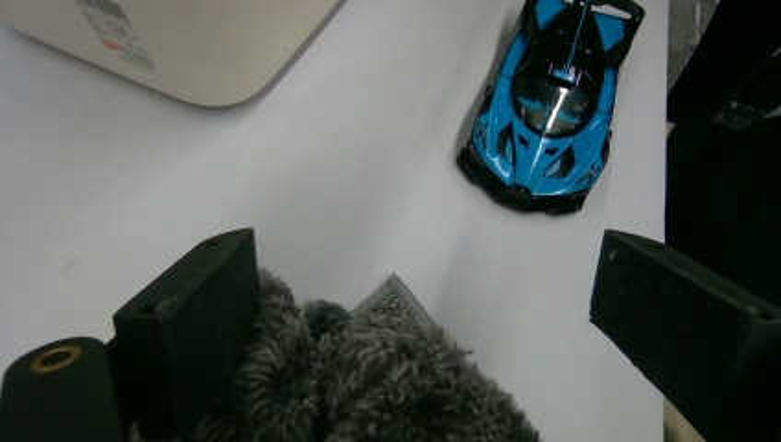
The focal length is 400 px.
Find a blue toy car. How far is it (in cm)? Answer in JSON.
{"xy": [533, 157], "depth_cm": 19.4}
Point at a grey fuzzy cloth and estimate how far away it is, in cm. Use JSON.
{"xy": [356, 376], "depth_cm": 8.5}
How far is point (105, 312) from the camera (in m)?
0.165
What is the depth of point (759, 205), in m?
0.275
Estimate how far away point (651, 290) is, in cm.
7.9
